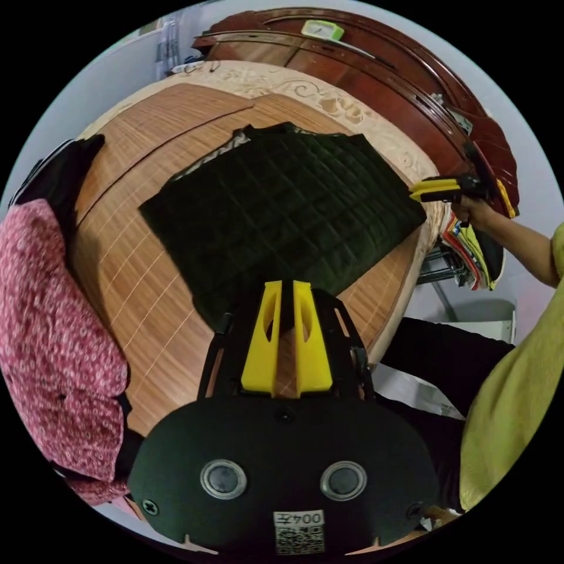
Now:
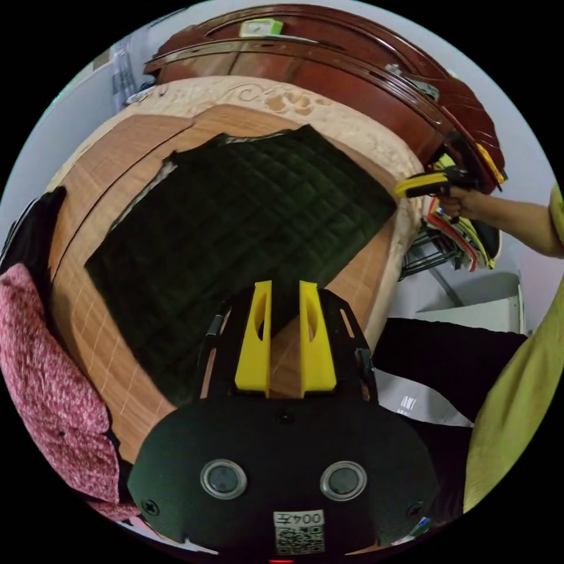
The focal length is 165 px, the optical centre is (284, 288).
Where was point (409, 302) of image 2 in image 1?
[411, 311]
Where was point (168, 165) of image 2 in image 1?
[241, 136]
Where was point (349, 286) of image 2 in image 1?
[383, 275]
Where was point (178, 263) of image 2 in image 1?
[253, 224]
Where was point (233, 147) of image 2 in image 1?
[301, 137]
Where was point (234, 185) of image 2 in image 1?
[305, 170]
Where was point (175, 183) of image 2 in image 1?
[248, 154]
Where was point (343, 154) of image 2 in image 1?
[388, 167]
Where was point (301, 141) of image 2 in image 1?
[356, 146]
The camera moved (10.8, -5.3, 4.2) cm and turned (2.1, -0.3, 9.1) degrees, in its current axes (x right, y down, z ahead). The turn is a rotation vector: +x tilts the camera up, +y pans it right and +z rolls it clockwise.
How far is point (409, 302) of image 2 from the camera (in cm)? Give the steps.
In image 1: (411, 311)
Lens distortion: too large to triangulate
Depth by eye ≈ 115.3 cm
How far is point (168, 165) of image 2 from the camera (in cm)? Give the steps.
In image 1: (241, 136)
Lens distortion: too large to triangulate
Depth by eye ≈ 26.8 cm
